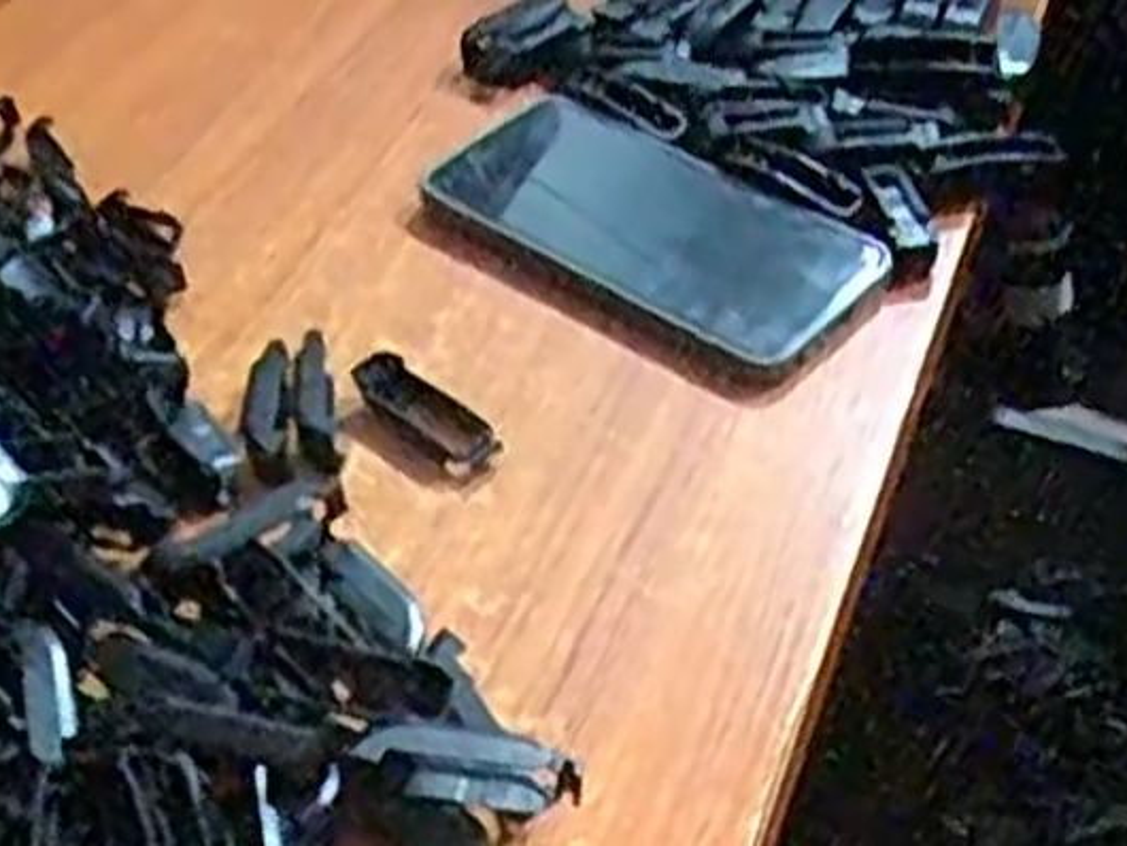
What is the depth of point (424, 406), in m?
0.48
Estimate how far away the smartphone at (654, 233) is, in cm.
53.8
